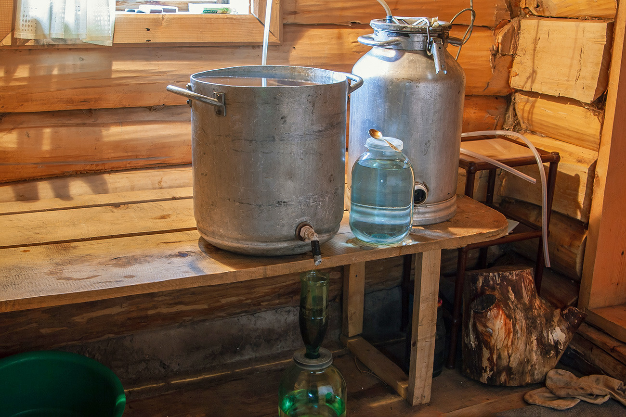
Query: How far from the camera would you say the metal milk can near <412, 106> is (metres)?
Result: 2.24
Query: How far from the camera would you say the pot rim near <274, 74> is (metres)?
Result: 2.26
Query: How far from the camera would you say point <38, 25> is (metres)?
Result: 2.43
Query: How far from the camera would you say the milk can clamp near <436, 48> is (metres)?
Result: 2.22
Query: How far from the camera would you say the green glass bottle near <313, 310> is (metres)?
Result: 2.34
